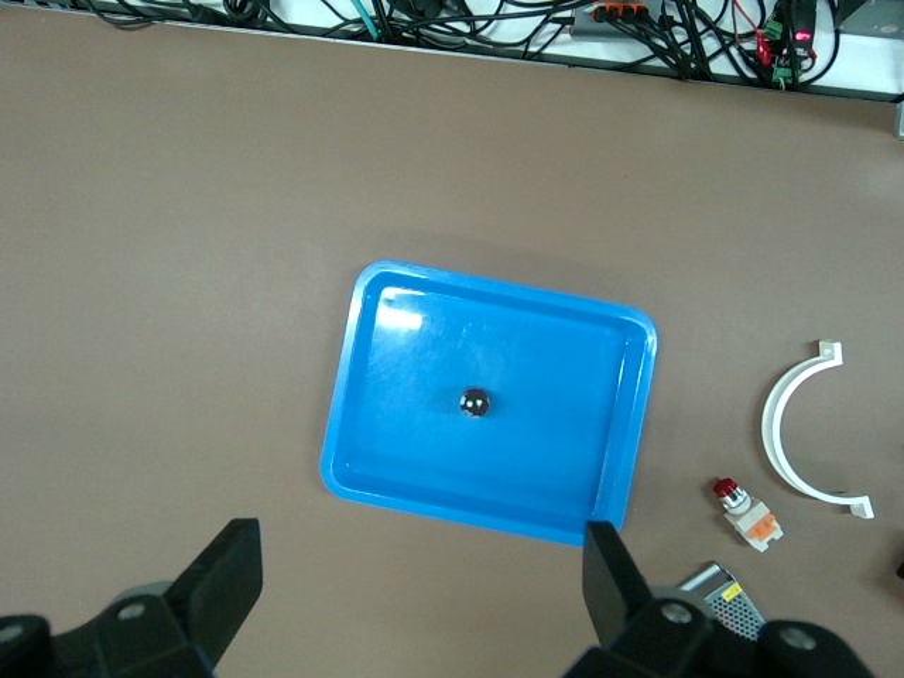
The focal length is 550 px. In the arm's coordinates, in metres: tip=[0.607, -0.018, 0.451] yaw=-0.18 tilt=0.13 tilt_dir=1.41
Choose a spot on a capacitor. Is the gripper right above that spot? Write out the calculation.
Capacitor: pixel (479, 403)
Going straight down, the gripper lands at: (449, 417)
Offset right in the image ~ 0.032 m
Offset up in the image ~ 0.019 m
Image right, in the arm's axes = (cos(yaw), sin(yaw)) = (cos(-0.18), sin(-0.18)) = (0.984, -0.179)
Image up, in the arm's axes = (-sin(yaw), cos(yaw)) = (0.179, 0.984)
Move = offset right * image right + offset up * image up = 0.032 * (0.984, -0.179) + 0.019 * (0.179, 0.984) = (0.035, 0.013) m
Goal = tip + move = (0.607, -0.018) + (0.035, 0.013) = (0.642, -0.005) m
Distance to move = sqrt(0.035**2 + 0.013**2) = 0.037 m
Lined up (within 0.02 m)? 0.037 >= 0.02, so no
